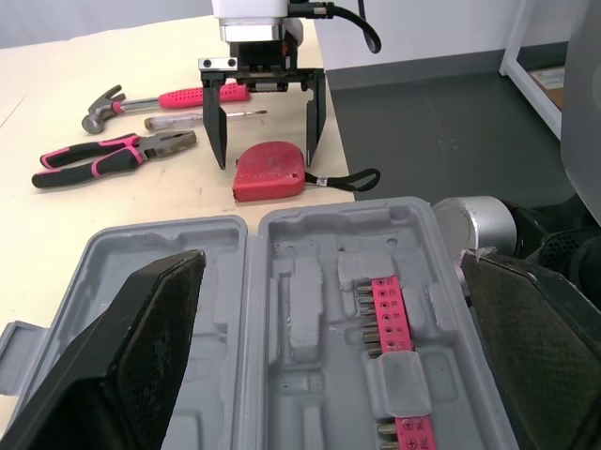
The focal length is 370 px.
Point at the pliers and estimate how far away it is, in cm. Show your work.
Location: (126, 152)
Endpoints: (36, 173), (194, 135)
Size in the image = √((194 - 36)² + (173 - 135)²) = 163 px
True size ≈ 14.9 cm
Depth = focal length · true size / size in the image = 370 · 14.9 / 163 = 33.8 cm
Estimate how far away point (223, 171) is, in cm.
33.6
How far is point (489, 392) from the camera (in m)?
0.17
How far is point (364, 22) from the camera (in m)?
0.27
